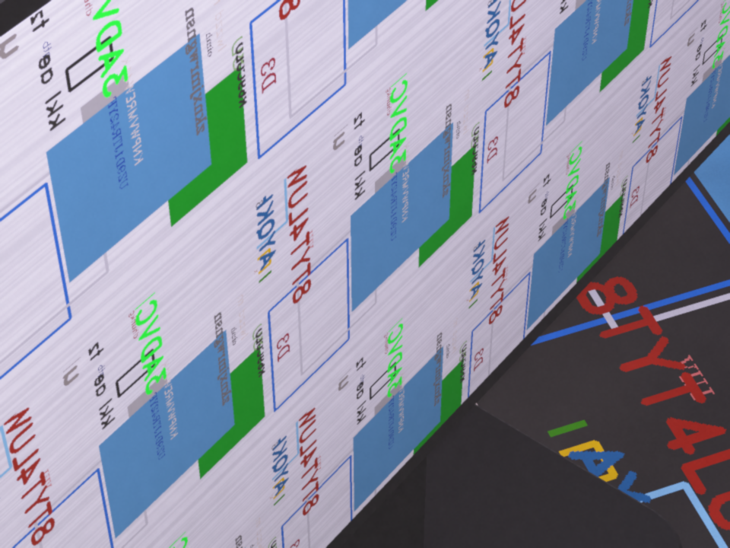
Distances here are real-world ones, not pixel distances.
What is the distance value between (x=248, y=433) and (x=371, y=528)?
165 millimetres

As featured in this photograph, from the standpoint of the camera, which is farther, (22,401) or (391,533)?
(391,533)

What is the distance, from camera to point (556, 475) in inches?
32.34

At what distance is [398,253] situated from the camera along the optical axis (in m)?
0.604

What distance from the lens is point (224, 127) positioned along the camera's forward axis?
0.481m

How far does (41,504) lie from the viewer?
1.623ft

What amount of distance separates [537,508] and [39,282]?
408 mm

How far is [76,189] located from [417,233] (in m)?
0.189

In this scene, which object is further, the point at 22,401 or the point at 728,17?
the point at 728,17

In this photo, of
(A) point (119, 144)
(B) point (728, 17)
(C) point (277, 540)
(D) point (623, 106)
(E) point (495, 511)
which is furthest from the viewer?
(E) point (495, 511)

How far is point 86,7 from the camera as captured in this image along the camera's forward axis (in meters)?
0.411

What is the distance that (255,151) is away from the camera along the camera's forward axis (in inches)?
19.66

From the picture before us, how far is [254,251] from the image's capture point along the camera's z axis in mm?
525

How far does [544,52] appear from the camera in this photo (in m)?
0.624

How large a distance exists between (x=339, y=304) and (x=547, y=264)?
157 mm

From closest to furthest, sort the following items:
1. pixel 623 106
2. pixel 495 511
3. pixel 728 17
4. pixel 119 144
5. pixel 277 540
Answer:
pixel 119 144
pixel 277 540
pixel 623 106
pixel 728 17
pixel 495 511

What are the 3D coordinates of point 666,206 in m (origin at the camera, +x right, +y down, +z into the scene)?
(0.154, -0.034, 0.947)

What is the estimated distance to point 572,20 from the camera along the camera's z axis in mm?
630

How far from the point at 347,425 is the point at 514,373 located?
0.819 ft

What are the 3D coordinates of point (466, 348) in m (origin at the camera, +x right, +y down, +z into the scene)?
(0.038, 0.028, 0.692)

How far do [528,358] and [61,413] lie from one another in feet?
1.404

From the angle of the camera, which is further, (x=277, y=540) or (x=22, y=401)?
(x=277, y=540)

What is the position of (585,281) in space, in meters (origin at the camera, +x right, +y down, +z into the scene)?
(0.091, 0.003, 0.768)
